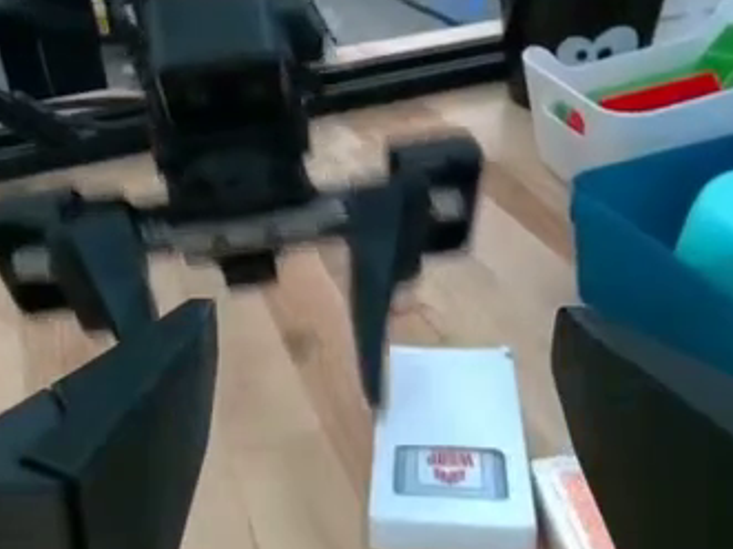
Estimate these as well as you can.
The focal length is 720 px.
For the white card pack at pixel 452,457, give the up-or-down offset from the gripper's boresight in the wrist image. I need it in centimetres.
Down by 13.6 cm.

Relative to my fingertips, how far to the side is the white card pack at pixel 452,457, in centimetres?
Right by 4.2 cm.

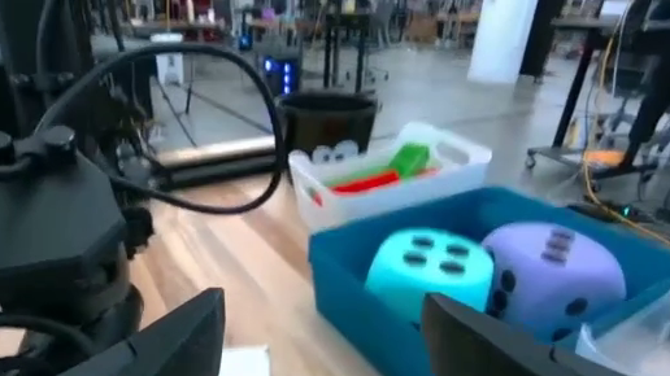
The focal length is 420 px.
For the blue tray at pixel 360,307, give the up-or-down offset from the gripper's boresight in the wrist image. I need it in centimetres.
Down by 10.1 cm.

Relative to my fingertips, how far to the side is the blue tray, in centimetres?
Right by 4.4 cm.

